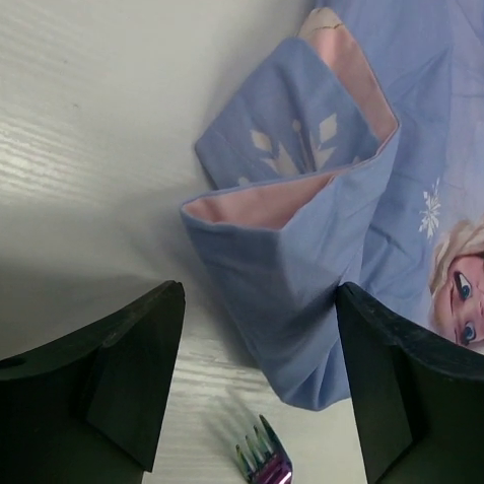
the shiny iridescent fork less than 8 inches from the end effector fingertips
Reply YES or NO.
YES
